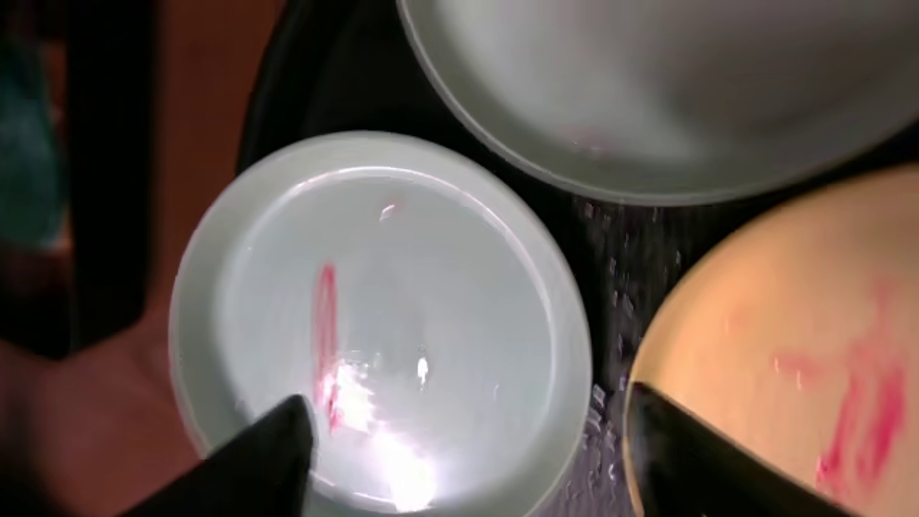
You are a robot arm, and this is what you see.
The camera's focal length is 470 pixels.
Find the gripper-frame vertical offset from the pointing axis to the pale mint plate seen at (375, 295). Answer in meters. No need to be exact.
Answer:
down: 0.03 m
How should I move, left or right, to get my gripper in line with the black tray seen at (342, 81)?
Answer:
left
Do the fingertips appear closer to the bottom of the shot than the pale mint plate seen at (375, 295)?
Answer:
yes
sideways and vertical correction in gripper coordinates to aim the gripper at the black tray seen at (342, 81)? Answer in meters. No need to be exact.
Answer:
left: 0.05 m, up: 0.06 m
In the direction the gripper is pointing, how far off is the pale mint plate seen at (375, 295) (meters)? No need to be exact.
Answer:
0.11 m
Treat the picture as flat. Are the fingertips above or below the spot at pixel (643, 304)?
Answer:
below
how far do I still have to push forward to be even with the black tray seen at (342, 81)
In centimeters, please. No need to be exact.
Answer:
15 cm
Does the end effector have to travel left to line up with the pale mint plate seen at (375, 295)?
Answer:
yes
